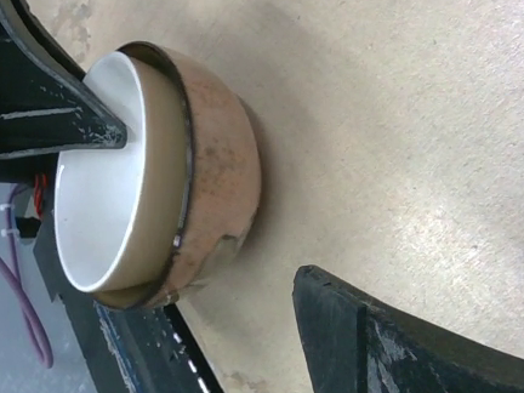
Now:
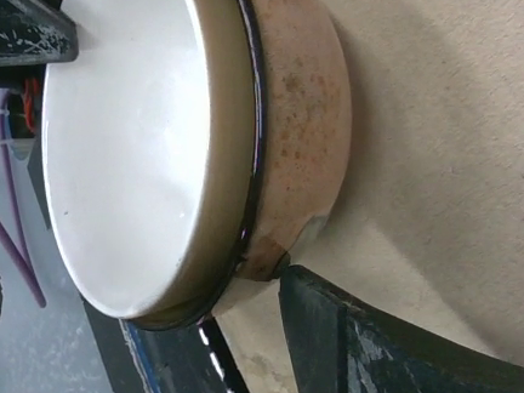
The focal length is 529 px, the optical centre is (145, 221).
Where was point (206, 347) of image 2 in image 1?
[195, 374]
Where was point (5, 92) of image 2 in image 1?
[14, 188]
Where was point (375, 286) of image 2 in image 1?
hidden
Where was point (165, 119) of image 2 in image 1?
hidden
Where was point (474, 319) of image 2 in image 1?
hidden
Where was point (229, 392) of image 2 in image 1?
out of view
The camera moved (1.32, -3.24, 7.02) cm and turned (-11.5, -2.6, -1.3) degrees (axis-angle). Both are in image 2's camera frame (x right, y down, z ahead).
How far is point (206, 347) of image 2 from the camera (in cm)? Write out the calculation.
In image 1: (195, 374)
Lens distortion: small
Corrected for the turn = (195, 374) rotated by (11.5, 2.6, 1.3) degrees = (215, 266)
Parallax in y = 266 - 347 = -81 px
Pixels from centre = 266 - 221 = 45 px
Depth = (focal length · move down - pixels from centre · move ahead) / parallax = (529 · (-3.24) - 45 · 7.02) / (-81) = (-1713.96 - 315.9) / (-81) = -2029.86 / (-81) = 25.1 cm
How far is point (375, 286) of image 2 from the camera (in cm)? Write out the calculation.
In image 1: hidden, so can't triangulate
Depth ≈ 16.9 cm
